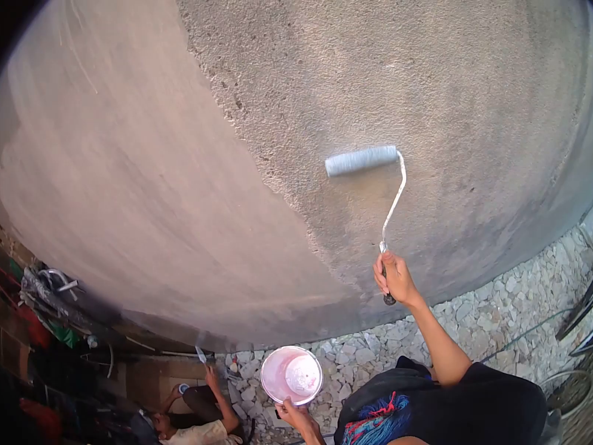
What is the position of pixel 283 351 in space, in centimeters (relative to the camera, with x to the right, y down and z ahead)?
(-4.2, 35.4, 55.8)

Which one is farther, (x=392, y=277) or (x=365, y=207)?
(x=365, y=207)

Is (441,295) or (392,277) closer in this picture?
(392,277)

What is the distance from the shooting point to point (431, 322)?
35.5 centimetres

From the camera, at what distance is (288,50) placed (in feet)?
0.711

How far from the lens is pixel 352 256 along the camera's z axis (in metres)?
0.589

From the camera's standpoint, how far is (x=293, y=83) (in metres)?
0.251

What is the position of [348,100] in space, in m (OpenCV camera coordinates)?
(0.068, -0.167, 0.276)

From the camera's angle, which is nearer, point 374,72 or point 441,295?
point 374,72

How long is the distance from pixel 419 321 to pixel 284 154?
0.396 m

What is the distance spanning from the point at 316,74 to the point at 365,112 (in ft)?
0.304

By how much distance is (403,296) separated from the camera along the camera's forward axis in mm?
383

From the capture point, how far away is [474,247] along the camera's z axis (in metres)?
0.695

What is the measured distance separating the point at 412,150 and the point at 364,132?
10.2 cm

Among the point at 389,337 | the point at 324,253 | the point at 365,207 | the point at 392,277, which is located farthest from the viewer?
the point at 389,337

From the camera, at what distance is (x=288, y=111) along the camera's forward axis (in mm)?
281

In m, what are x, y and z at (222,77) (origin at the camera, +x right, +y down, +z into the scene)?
(-0.096, -0.177, 0.232)

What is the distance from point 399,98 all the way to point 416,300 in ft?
1.177

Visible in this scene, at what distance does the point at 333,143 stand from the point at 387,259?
8.77 inches

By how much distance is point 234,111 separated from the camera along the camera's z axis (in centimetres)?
27.1

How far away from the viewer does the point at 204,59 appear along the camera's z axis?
20.8 cm

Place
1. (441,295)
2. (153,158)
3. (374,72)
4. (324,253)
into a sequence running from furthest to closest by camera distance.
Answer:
(441,295) → (324,253) → (153,158) → (374,72)

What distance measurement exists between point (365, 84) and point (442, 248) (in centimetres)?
61.3
